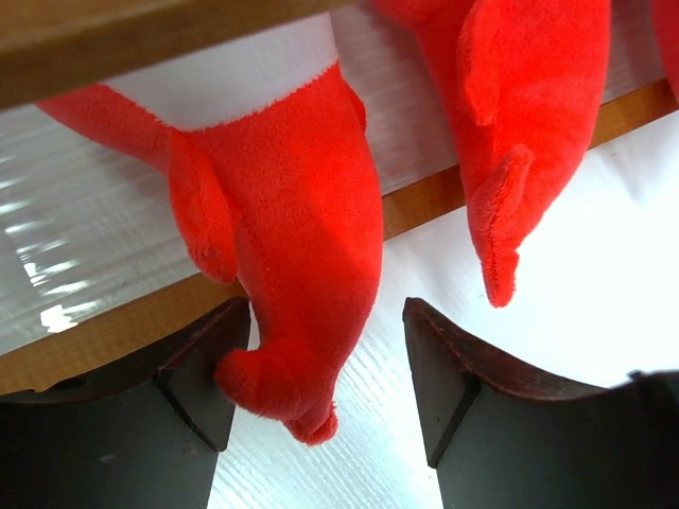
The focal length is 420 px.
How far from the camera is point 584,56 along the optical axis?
0.149 meters

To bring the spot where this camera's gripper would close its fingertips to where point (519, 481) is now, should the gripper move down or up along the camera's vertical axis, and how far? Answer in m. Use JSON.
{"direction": "down", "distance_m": 0.017}

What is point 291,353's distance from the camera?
0.130 m

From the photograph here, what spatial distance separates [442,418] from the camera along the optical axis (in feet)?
0.319

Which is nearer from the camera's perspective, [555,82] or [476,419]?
[476,419]

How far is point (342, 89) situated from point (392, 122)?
0.312 ft

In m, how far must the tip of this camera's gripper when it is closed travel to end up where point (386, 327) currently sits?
0.078

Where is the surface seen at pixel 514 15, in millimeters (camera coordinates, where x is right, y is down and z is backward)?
(58, -83, -139)

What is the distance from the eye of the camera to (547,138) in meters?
0.156

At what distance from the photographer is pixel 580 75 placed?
15.2cm

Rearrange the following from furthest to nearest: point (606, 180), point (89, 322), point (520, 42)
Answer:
1. point (606, 180)
2. point (89, 322)
3. point (520, 42)

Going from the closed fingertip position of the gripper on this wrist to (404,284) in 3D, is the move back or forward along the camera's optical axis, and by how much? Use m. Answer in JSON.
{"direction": "forward", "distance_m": 0.072}

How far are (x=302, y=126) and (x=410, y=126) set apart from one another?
11.3 cm

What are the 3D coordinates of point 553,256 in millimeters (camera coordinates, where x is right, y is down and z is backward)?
(124, -3, -242)

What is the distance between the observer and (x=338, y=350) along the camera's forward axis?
5.41 inches

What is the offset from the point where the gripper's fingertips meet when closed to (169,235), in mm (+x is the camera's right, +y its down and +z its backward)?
(-71, -27, -33)

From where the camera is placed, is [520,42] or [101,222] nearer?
[520,42]

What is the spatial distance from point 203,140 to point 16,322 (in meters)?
0.128

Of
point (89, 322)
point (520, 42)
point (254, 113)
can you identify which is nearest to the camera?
point (254, 113)

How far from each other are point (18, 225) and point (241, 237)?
0.120 metres

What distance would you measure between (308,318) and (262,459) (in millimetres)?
110

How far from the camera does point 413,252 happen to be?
0.733 ft

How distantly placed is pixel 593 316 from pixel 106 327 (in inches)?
10.22

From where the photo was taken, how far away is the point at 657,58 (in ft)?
0.755

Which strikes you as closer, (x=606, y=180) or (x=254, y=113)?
(x=254, y=113)

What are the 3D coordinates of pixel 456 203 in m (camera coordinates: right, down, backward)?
(0.057, -0.028, -0.206)

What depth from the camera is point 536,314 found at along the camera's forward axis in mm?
238
